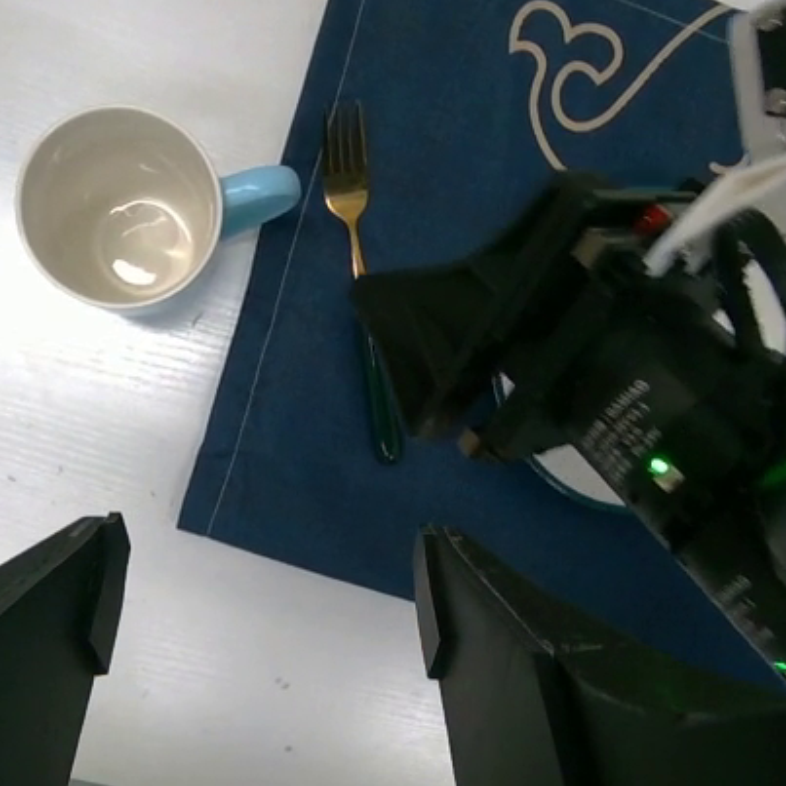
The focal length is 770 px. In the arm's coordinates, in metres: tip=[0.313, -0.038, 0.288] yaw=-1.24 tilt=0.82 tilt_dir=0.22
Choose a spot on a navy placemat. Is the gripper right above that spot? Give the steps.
Navy placemat: pixel (494, 84)
Going straight down, the gripper lands at: (229, 451)
Offset right in the image ≈ 0.143 m
Offset up in the image ≈ 0.200 m
Image right, in the arm's axes = (cos(yaw), sin(yaw)) = (cos(-1.24), sin(-1.24)) = (0.325, -0.946)
Image up, in the arm's axes = (-sin(yaw), cos(yaw)) = (0.946, 0.325)
Move = offset right × image right + offset up × image up = 0.143 × (0.325, -0.946) + 0.200 × (0.946, 0.325) = (0.236, -0.070) m
New position = tip + move = (0.313, -0.038) + (0.236, -0.070) = (0.549, -0.108) m
Distance to move = √(0.236² + (-0.070)²) = 0.246 m
Lined up (within 0.02 m)? 0.246 ≥ 0.02, so no
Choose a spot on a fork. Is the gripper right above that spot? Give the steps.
Fork: pixel (346, 184)
Going straight down, the gripper lands at: (229, 451)
Offset right in the image ≈ 0.061 m
Offset up in the image ≈ 0.144 m
Image right, in the arm's axes = (cos(yaw), sin(yaw)) = (cos(-1.24), sin(-1.24)) = (0.325, -0.946)
Image up, in the arm's axes = (-sin(yaw), cos(yaw)) = (0.946, 0.325)
Move = offset right × image right + offset up × image up = 0.061 × (0.325, -0.946) + 0.144 × (0.946, 0.325) = (0.156, -0.011) m
New position = tip + move = (0.313, -0.038) + (0.156, -0.011) = (0.469, -0.049) m
Distance to move = √(0.156² + (-0.011)²) = 0.156 m
Lined up (within 0.02 m)? 0.156 ≥ 0.02, so no
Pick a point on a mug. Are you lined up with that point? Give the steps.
Mug: pixel (125, 203)
Going straight down, the gripper lands at: (229, 451)
Offset right in the image ≈ -0.055 m
Offset up in the image ≈ 0.129 m
Image right, in the arm's axes = (cos(yaw), sin(yaw)) = (cos(-1.24), sin(-1.24)) = (0.325, -0.946)
Image up, in the arm's axes = (-sin(yaw), cos(yaw)) = (0.946, 0.325)
Move = offset right × image right + offset up × image up = -0.055 × (0.325, -0.946) + 0.129 × (0.946, 0.325) = (0.104, 0.094) m
New position = tip + move = (0.313, -0.038) + (0.104, 0.094) = (0.417, 0.056) m
Distance to move = √(0.104² + 0.094²) = 0.140 m
Lined up (within 0.02 m)? 0.140 ≥ 0.02, so no
